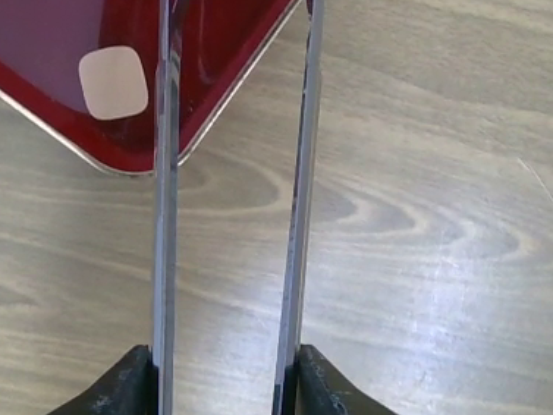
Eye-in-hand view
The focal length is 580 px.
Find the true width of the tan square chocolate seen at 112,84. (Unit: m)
0.026 metres
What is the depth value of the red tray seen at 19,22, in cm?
24.0 centimetres
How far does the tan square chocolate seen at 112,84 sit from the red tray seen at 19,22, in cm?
4.9 centimetres
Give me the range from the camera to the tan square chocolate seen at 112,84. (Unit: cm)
23.6 centimetres
